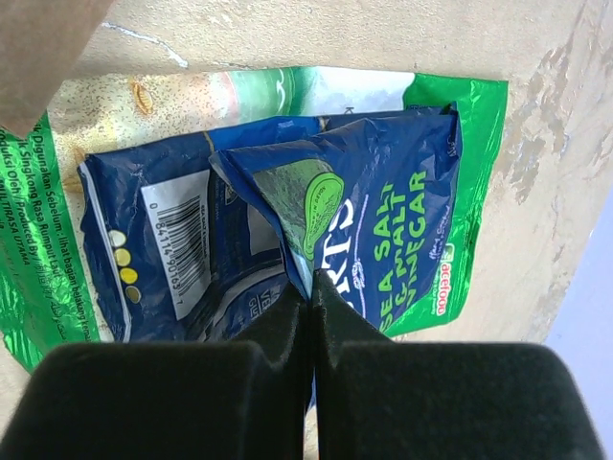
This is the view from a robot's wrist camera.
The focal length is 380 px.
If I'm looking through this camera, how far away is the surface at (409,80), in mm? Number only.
201

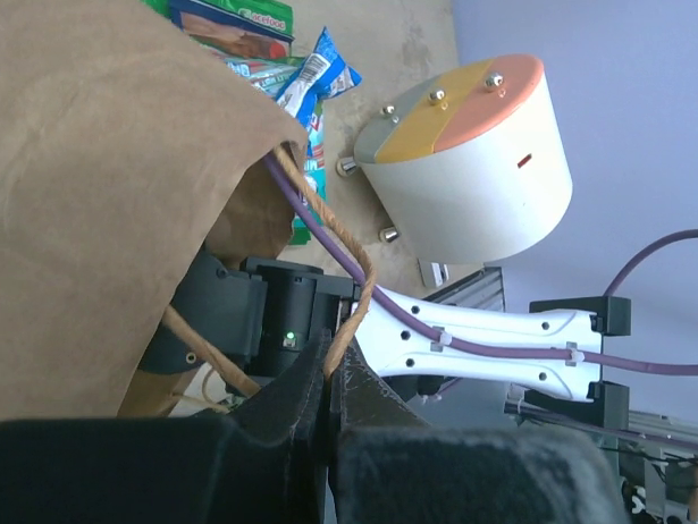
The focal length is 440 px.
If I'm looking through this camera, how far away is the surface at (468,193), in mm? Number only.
484

